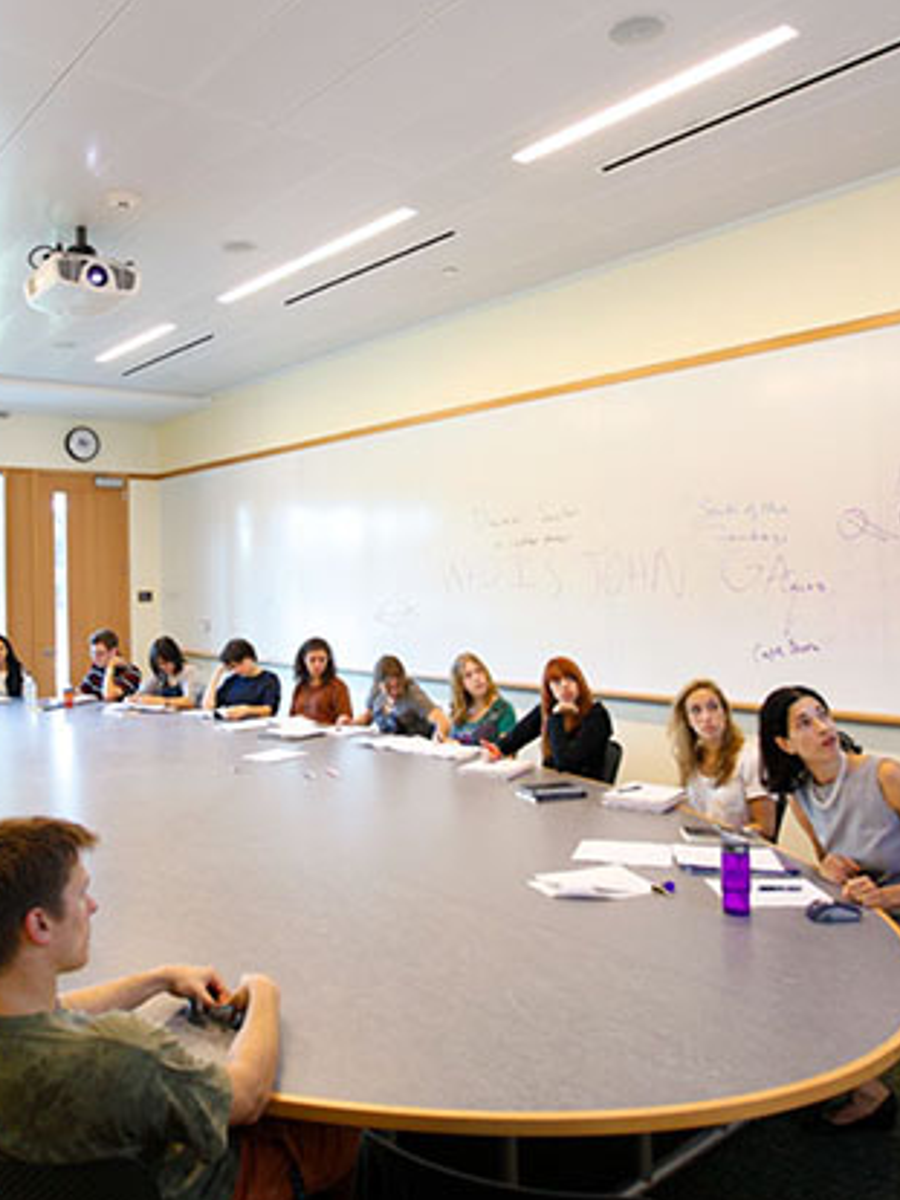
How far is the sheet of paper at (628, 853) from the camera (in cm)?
263.9
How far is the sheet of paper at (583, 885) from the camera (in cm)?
236.9
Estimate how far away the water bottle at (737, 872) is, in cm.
215.6
